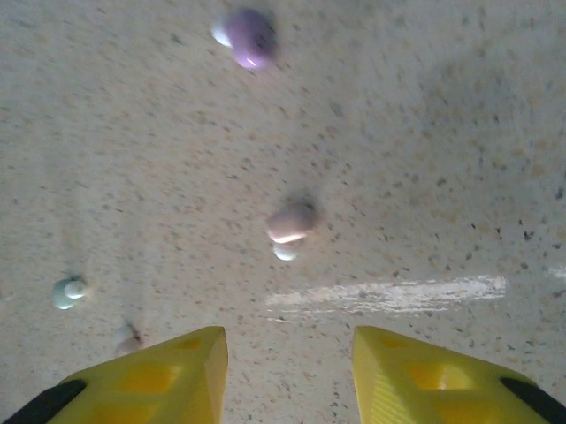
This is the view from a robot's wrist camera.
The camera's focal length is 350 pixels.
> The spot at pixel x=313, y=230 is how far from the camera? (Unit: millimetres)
155 mm
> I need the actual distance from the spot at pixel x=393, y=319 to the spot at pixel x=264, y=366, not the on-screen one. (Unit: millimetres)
81 mm
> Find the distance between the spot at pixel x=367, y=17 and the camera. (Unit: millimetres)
123 mm
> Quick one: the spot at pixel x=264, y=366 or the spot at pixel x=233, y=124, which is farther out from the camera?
the spot at pixel x=264, y=366
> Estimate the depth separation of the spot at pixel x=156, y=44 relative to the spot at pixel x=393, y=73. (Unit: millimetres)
39 mm
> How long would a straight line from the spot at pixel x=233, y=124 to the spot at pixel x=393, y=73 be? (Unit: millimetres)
72 mm
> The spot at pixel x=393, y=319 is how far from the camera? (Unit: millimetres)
151 mm
